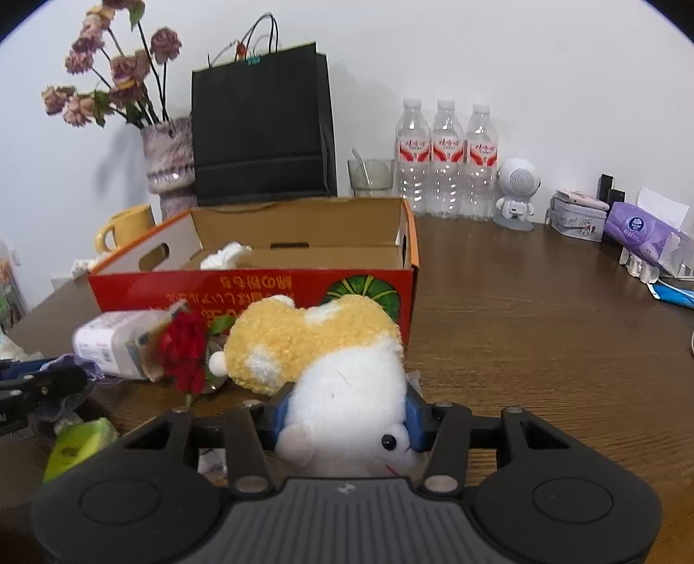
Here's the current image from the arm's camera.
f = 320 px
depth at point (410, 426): 10.3 centimeters.
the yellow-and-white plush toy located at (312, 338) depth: 14.4 centimeters.
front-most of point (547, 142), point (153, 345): Point (153, 345).
